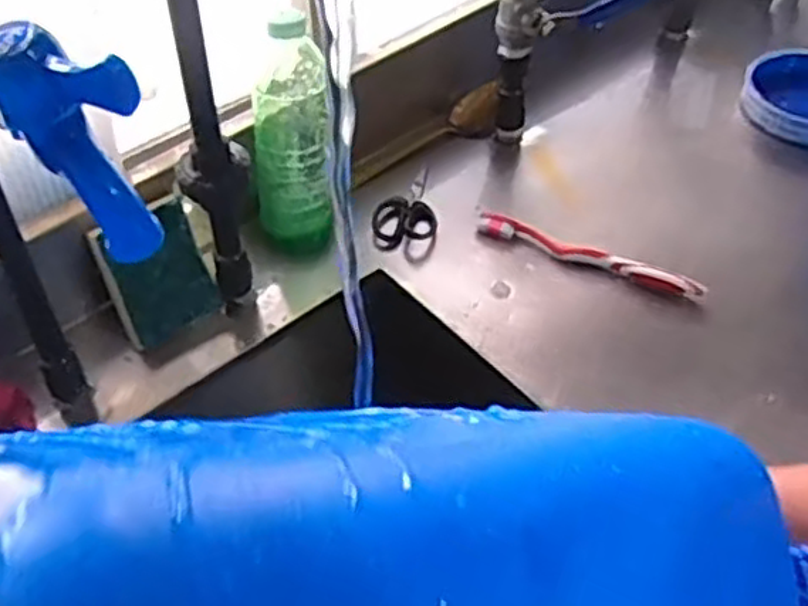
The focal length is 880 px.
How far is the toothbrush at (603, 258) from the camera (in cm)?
71.1
